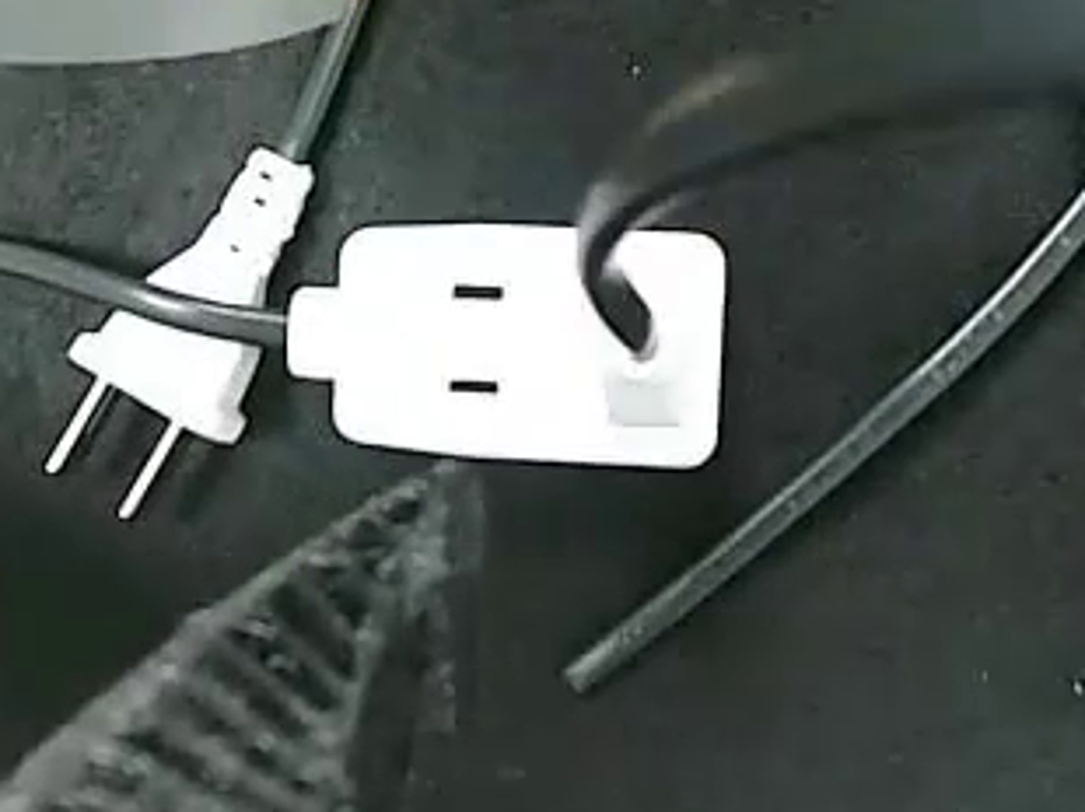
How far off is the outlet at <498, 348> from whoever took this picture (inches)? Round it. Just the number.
8
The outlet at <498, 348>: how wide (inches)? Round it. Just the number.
1
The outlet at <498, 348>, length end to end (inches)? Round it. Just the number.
2
